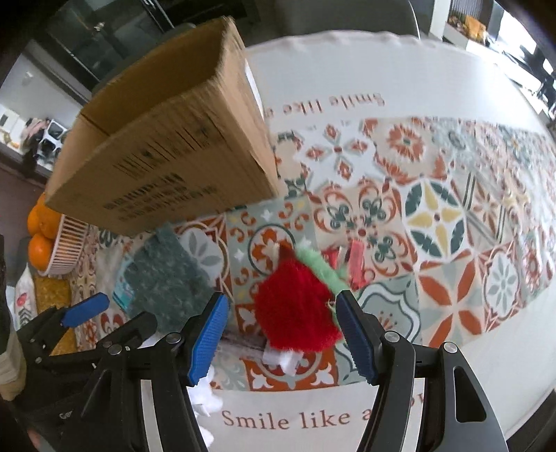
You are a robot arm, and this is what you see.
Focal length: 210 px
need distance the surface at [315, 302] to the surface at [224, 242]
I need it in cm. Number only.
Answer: 12.3
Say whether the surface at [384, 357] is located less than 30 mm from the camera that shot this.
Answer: no
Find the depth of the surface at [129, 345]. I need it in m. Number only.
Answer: 0.093
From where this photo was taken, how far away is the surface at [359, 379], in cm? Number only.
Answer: 16.7
